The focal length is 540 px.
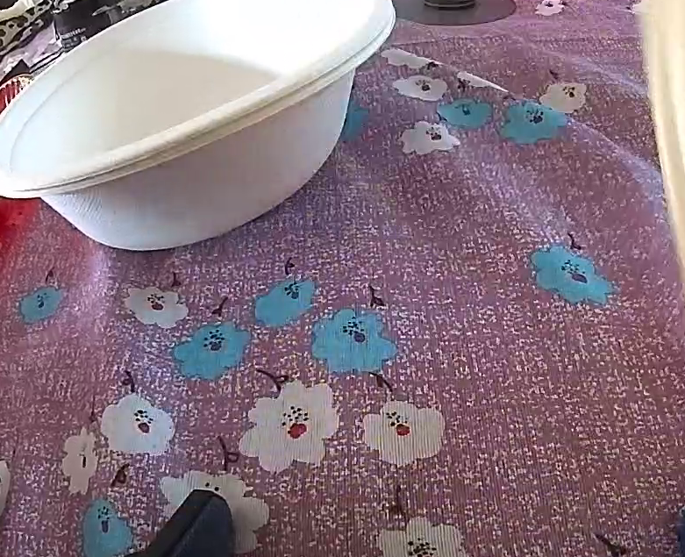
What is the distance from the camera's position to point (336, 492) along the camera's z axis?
11.1cm

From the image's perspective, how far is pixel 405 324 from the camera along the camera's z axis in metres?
0.14

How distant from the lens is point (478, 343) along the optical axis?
0.13 meters

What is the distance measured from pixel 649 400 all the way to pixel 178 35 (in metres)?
0.25

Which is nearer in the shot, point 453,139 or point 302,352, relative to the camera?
point 302,352

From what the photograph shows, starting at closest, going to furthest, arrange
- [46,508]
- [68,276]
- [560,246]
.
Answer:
1. [46,508]
2. [560,246]
3. [68,276]

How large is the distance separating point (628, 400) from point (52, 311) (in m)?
0.18

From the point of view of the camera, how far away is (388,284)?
0.15 metres

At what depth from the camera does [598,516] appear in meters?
0.10

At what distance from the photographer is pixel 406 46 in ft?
0.85

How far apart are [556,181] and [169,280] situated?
0.13 meters

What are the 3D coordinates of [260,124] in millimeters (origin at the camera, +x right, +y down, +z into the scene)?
(-23, -41, 138)

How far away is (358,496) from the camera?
0.11m

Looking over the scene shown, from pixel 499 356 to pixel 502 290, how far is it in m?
0.02

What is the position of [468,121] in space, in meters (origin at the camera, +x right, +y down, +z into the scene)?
(0.047, -0.062, 0.199)

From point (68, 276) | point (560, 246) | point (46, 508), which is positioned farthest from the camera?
point (68, 276)

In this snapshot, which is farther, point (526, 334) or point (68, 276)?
point (68, 276)

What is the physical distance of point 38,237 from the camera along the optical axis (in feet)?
0.67

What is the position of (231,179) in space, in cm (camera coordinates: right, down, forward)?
(-3.2, -2.8, 15.1)

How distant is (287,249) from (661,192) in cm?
12.5

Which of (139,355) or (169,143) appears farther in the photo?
(139,355)

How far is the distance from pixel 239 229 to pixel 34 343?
8.1cm

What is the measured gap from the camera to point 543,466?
10.6cm
